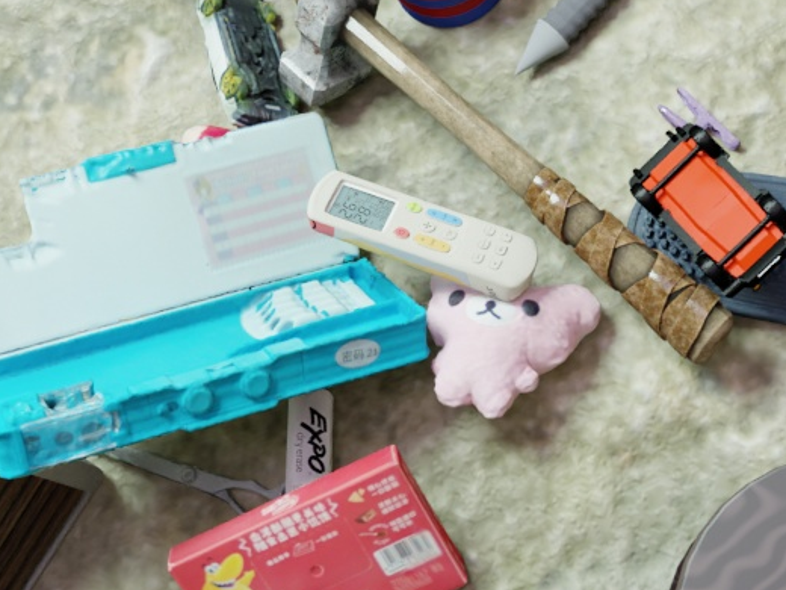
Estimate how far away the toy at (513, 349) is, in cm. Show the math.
Edge pixels: (426, 318), (600, 318)
Physical size ≈ 9.5 cm
Size in pixels = 600 - 426 = 174 px
Focal length ≈ 1390 px
Distance from the camera = focal length × physical size / size in pixels = 1390 × 9.5 / 174 = 75.9 cm
